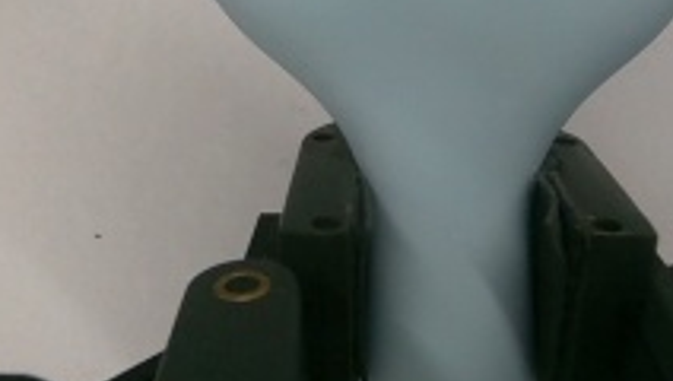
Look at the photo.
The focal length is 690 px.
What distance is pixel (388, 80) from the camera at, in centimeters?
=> 7cm
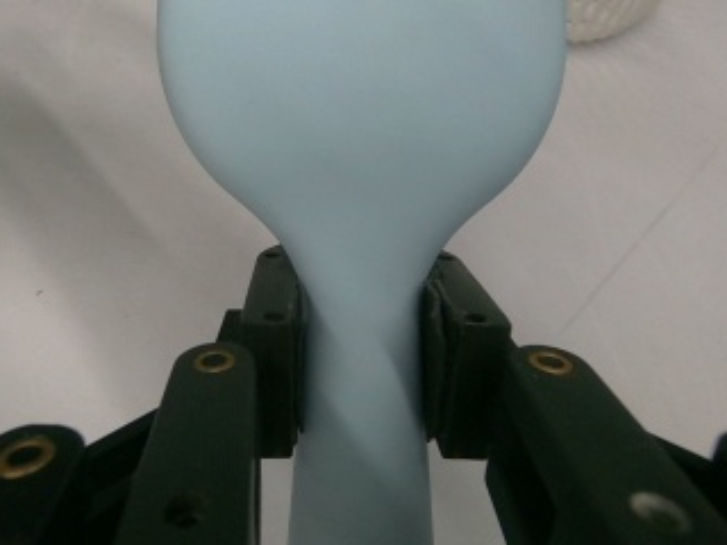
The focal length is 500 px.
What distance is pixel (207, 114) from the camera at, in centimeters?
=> 7cm
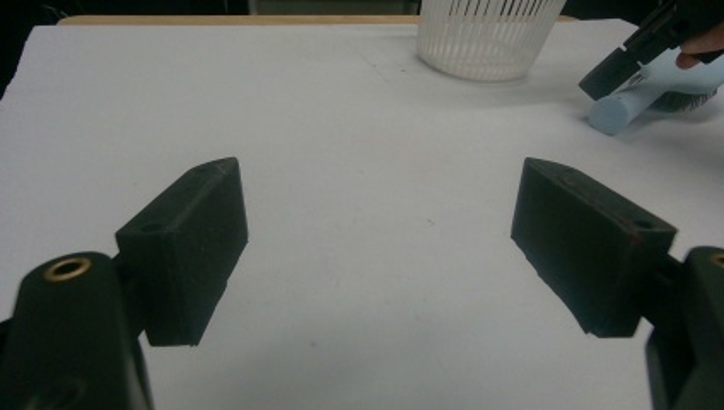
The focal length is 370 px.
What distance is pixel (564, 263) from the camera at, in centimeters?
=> 9cm
